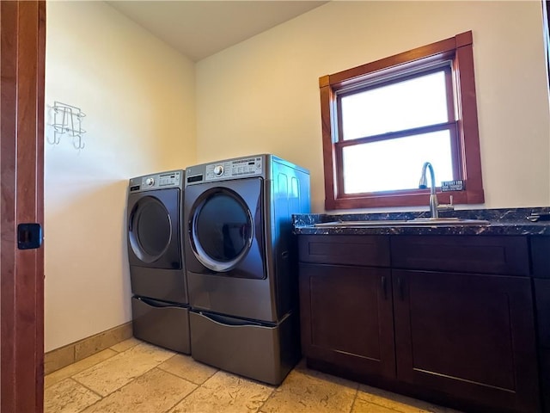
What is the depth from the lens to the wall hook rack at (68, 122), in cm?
181.0
